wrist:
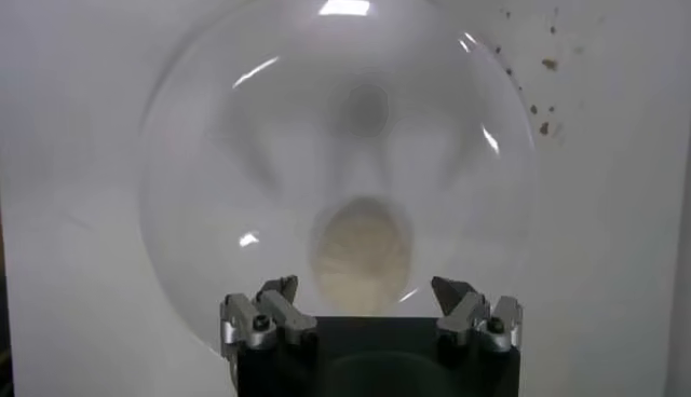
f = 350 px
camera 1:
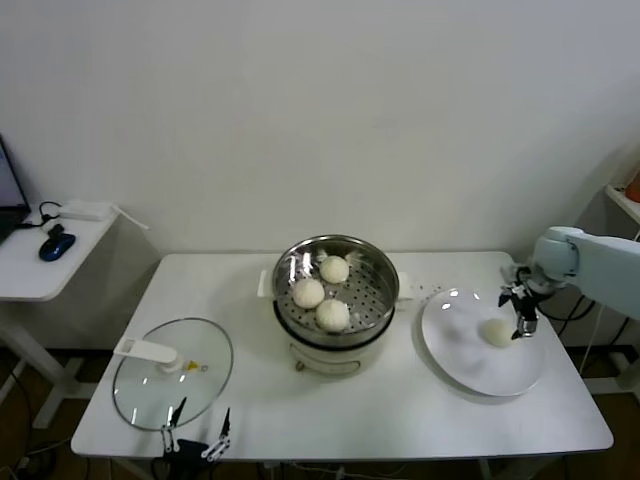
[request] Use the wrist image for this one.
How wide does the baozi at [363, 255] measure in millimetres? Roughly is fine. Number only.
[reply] 87
